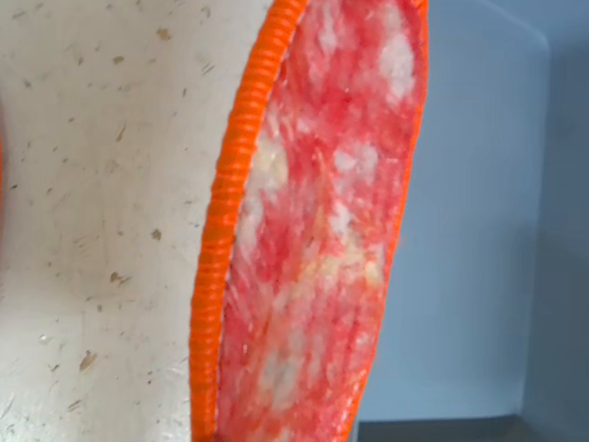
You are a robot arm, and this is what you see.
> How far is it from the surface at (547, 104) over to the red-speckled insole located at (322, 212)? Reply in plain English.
~27.8 centimetres
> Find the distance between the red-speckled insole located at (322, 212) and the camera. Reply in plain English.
About 12.0 centimetres from the camera.
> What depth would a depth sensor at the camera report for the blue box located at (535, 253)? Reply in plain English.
It's roughly 33.1 centimetres from the lens.
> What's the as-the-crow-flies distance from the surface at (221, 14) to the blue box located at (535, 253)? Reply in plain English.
Somewhere around 25.4 centimetres.
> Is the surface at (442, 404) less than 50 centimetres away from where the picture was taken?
yes
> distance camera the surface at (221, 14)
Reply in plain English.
Estimated at 20.0 centimetres.
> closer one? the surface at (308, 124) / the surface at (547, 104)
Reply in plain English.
Looks like the surface at (308, 124).
